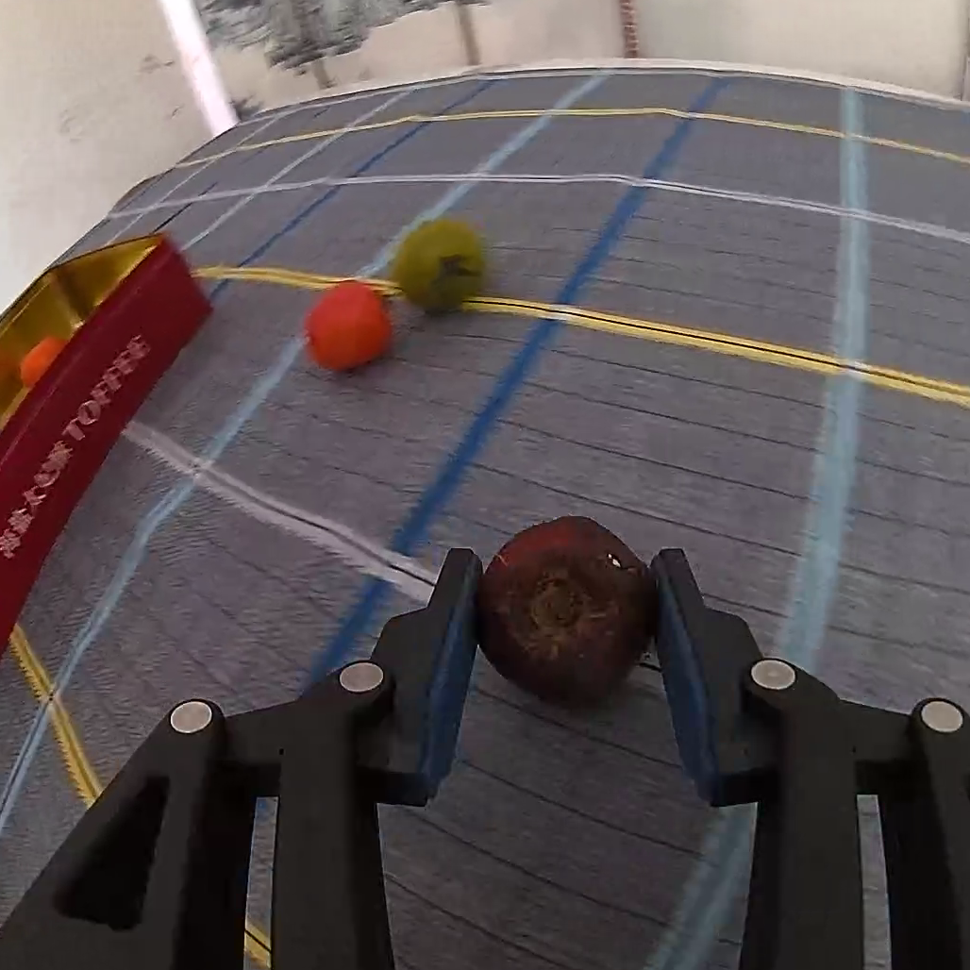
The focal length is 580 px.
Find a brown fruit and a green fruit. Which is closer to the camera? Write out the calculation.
Brown fruit: at (565, 600), depth ≈ 10.4 cm
Green fruit: at (439, 263), depth ≈ 20.7 cm
Depths: 10.4 < 20.7
Closer to the camera: brown fruit
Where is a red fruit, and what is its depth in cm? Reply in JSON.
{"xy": [344, 324], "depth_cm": 19.5}
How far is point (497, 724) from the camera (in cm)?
12.0
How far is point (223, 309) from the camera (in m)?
0.270
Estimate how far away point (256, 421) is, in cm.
20.3
